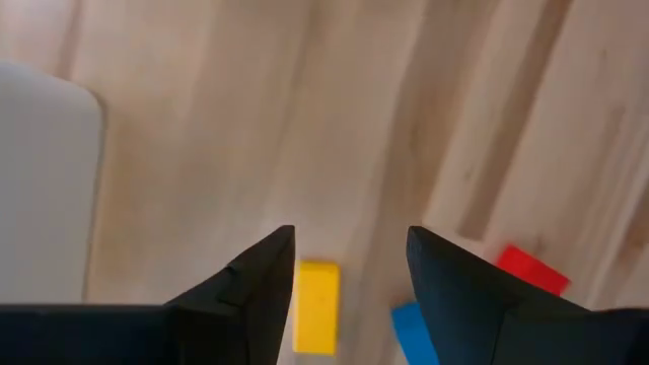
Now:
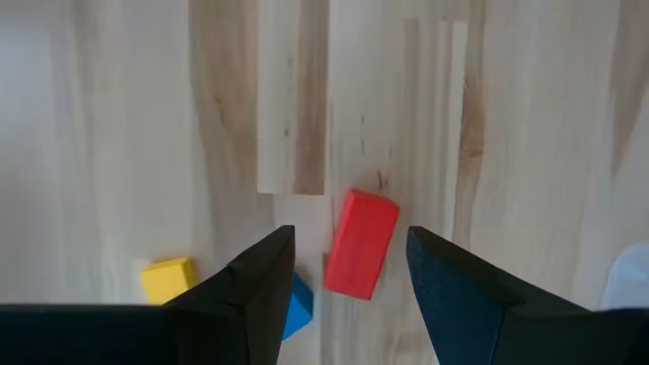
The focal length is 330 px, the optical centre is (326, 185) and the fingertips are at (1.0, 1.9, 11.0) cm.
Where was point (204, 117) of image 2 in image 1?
[396, 142]
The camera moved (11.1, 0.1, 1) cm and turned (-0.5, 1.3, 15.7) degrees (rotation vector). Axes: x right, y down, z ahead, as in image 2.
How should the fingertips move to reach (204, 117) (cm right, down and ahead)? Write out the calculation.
Match in image 1: (396, 142)
Lens distortion: small
With the camera's turn undone = (396, 142) rotated by (0.5, -1.3, -15.7) degrees = (374, 123)
Disparity in x = 374 - 204 = 170 px
Pixels from centre = 374 - 326 = 48 px
Depth = (focal length · move right - pixels from centre · move ahead) / disparity = (330 · 11.1 - 48 · 1) / 170 = (3663 - 48) / 170 = 3615 / 170 = 21.3 cm
Right of the camera = (x - centre x) · depth / focal length = (204 - 326) · 21.3 / 330 = -7.9 cm
Down from the camera = (y - centre y) · depth / focal length = (117 - 185) · 21.3 / 330 = -4.4 cm
Offset = (right, down, depth) - fingertips = (-7.9, -4.4, 21.3) - (1.0, 1.9, 11.0) = (-8.9, -6.3, 10.3) cm
Is that point where the fingertips would close? no
